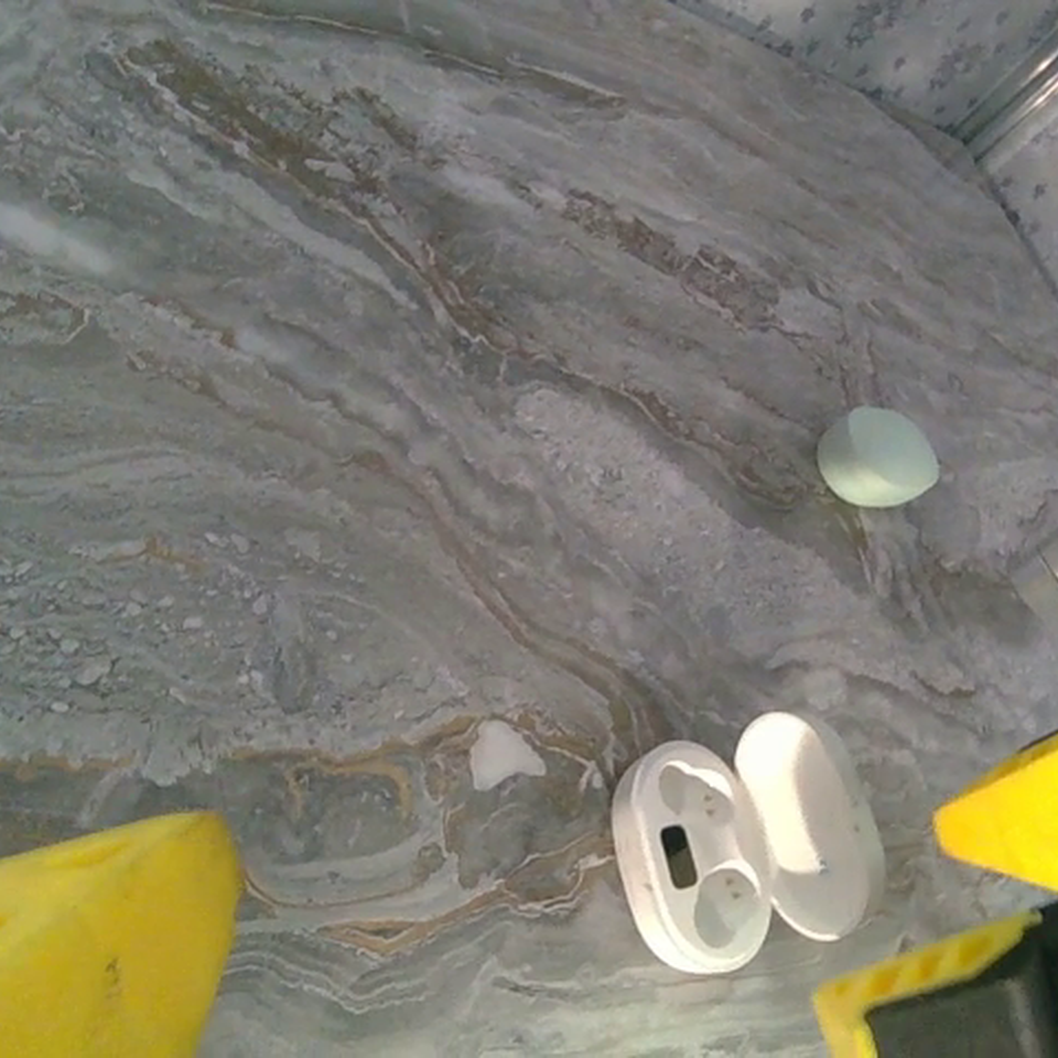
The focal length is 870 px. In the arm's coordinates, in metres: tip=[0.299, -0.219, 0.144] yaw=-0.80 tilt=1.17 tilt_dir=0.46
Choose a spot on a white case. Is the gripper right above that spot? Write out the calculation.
White case: pixel (781, 827)
Spot straight below the gripper: (306, 993)
Error right in the picture ≈ 0.118 m
Error up in the picture ≈ 0.050 m
Picture right, in the arm's axes = (cos(yaw), sin(yaw)) = (cos(-0.80), sin(-0.80)) = (0.697, -0.717)
Picture up, in the arm's axes = (-sin(yaw), cos(yaw)) = (0.717, 0.697)
Move = error right × picture right + error up × picture up = 0.118 × (0.697, -0.717) + 0.050 × (0.717, 0.697) = (0.118, -0.050) m
Goal = tip + move = (0.299, -0.219) + (0.118, -0.050) = (0.417, -0.269) m
Distance to move = √(0.118² + (-0.050)²) = 0.128 m
Lined up (within 0.02 m)? 0.128 ≥ 0.02, so no
